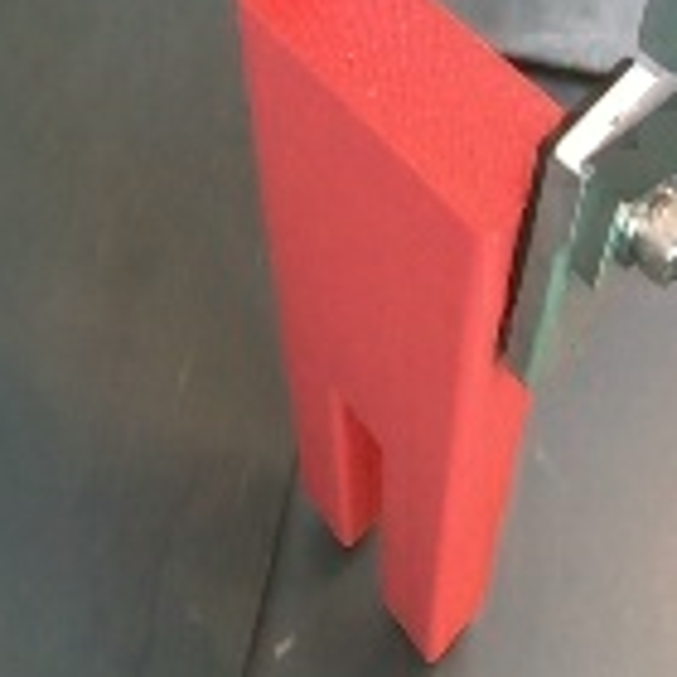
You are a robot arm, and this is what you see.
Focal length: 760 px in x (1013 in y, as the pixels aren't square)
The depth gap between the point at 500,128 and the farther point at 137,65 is 129 mm.
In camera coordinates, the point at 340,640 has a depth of 248 mm.
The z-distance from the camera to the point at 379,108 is 132 mm.
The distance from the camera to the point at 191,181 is 263 mm.
